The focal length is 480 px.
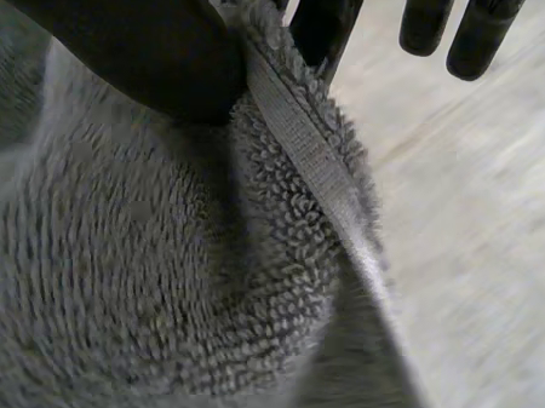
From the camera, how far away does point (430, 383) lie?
0.552 meters

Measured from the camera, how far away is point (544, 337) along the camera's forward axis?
56.8 centimetres

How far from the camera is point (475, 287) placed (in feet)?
1.973

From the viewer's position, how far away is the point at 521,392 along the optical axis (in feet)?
1.779

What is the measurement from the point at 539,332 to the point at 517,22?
1.818 feet

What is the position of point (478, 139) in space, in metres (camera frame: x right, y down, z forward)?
(0.310, -0.097, 0.704)

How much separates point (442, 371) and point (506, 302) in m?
0.122

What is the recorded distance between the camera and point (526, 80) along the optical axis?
75.7cm

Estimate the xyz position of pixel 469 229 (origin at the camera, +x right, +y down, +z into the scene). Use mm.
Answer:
(265, 34, 639)

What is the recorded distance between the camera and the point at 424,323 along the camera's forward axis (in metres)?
0.586

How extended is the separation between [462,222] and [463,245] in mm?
34

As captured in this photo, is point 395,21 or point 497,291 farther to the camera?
point 395,21

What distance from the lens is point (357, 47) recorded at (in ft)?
2.645

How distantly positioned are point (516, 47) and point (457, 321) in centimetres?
50.0

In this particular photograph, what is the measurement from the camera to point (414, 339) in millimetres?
577
